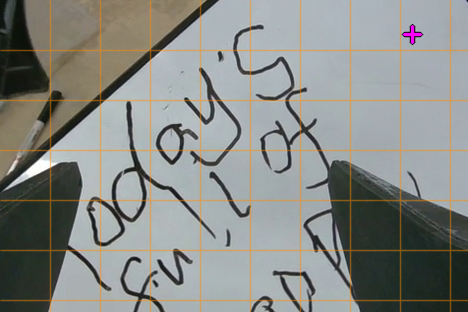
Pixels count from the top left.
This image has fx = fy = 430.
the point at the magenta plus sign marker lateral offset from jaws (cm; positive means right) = 16.6
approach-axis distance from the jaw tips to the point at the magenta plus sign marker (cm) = 18.8
